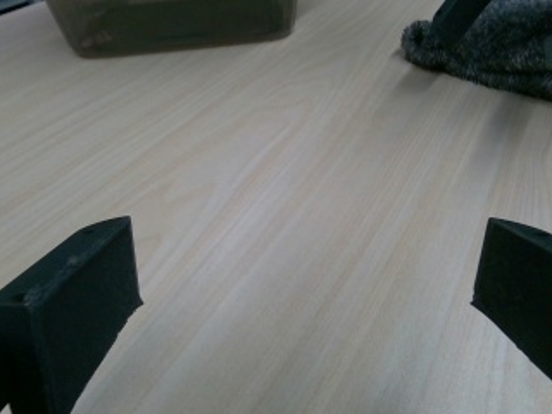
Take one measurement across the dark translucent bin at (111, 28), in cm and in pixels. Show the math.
Real size ≈ 18.9 cm
Edges: (61, 28), (290, 28)
Size in the image = 290 - 61 = 229 px
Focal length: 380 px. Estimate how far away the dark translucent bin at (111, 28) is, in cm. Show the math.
Distance = focal length × real size / size in the image = 380 × 18.9 / 229 = 31.4 cm
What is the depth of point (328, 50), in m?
0.313
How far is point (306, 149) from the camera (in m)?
0.227
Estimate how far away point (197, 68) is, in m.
0.301
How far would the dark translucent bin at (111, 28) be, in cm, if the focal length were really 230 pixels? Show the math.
Distance = focal length × real size / size in the image = 230 × 18.9 / 229 = 19.0 cm
